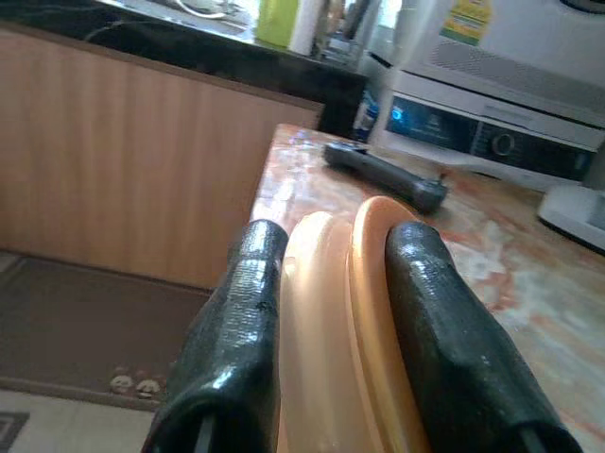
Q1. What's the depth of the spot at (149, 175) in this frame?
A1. 104 centimeters

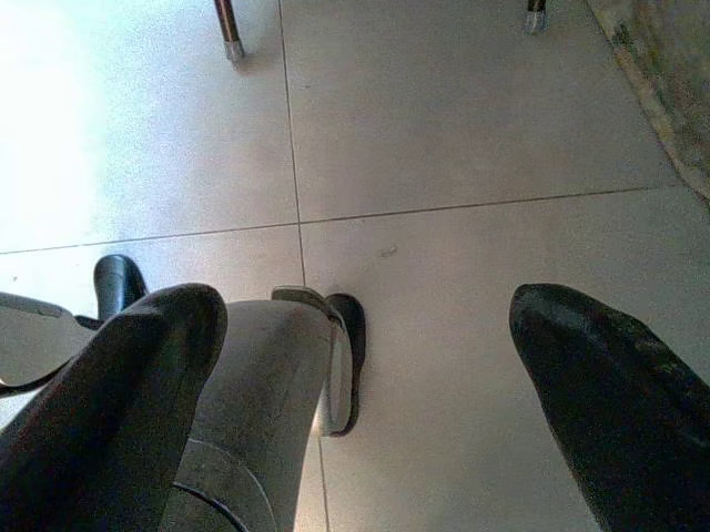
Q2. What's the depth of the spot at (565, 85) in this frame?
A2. 59 centimeters

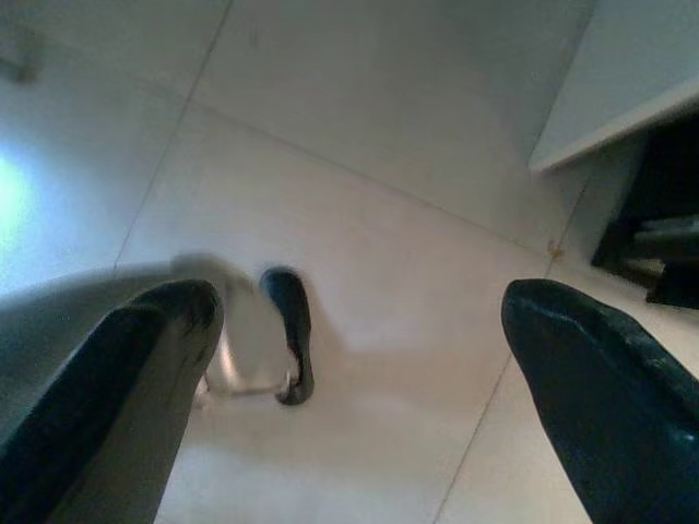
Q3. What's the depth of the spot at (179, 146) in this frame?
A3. 63 centimeters

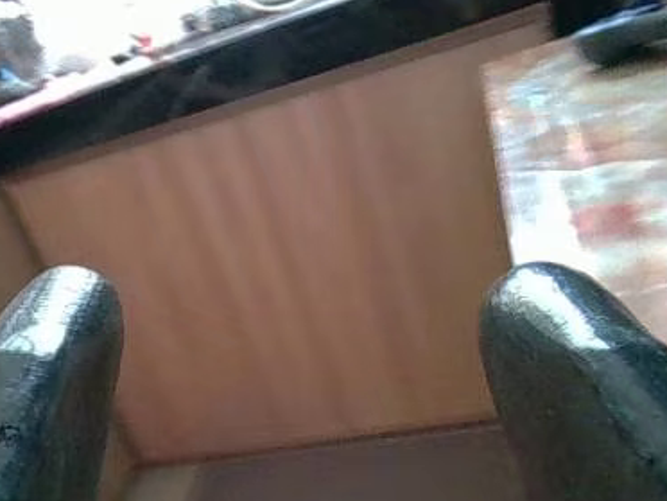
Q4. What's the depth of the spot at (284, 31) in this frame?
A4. 109 centimeters

